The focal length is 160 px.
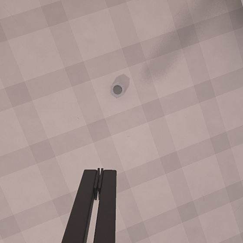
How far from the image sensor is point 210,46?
0.544 feet

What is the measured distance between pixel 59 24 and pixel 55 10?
1.2 cm

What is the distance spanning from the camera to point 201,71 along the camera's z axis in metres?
0.167

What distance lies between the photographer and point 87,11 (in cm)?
15.3

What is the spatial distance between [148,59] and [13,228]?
211 mm

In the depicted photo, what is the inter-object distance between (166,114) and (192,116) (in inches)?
1.09

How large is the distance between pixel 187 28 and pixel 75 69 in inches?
4.60

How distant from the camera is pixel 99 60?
15.7 centimetres

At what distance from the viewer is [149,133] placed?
0.544ft

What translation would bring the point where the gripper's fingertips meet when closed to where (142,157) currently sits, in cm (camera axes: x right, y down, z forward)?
(3.5, 0.3, 6.2)

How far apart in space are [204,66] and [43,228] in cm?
22.9

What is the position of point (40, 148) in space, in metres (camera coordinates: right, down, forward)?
(-0.077, 0.026, 0.157)

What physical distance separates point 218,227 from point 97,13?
254mm

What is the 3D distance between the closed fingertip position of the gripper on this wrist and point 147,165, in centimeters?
7.5

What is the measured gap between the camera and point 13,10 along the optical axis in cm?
14.7

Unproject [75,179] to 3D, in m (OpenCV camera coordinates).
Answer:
(-0.045, 0.058, 0.162)

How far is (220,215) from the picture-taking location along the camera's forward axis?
17.9cm

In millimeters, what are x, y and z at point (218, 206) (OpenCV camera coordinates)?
(105, 92, 178)

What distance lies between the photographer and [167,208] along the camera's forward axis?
173 mm

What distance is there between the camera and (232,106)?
17.2cm

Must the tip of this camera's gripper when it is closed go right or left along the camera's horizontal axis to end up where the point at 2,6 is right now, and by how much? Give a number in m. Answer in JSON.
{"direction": "left", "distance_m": 0.092}

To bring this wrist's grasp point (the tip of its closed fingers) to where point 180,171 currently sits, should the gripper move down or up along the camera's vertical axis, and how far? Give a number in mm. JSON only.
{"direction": "down", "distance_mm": 18}
